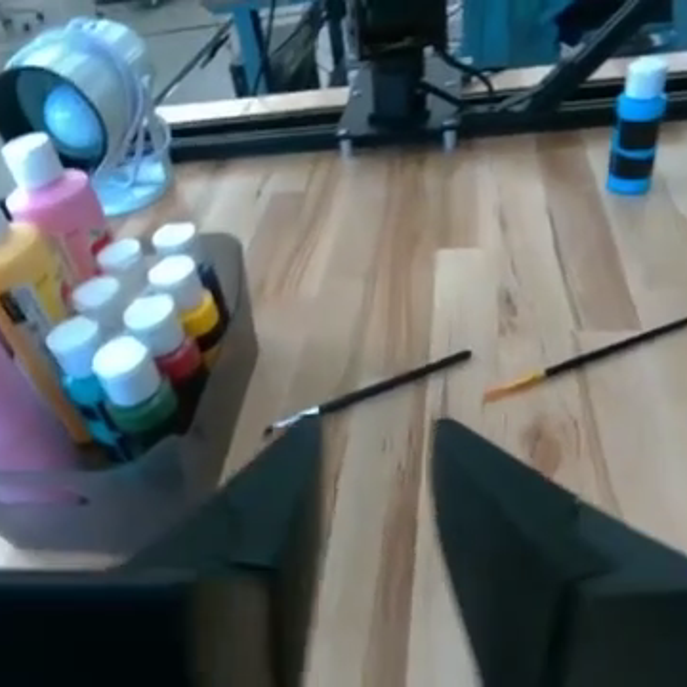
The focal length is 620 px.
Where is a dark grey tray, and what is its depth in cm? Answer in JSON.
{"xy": [117, 504], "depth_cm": 29.1}
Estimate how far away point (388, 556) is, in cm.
30.4
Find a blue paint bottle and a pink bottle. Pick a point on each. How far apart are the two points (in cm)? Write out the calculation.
Blue paint bottle: pixel (644, 98), depth ≈ 46.0 cm
Pink bottle: pixel (54, 199), depth ≈ 34.9 cm
Offset across the image ≈ 40.7 cm
Depth offset = 46.0 - 34.9 = 11.1 cm
Distance = √(offset across the image² + depth offset²) = √(40.7² + 11.1²) = 42.2 cm
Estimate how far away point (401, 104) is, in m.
0.63
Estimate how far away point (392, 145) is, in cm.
65.3
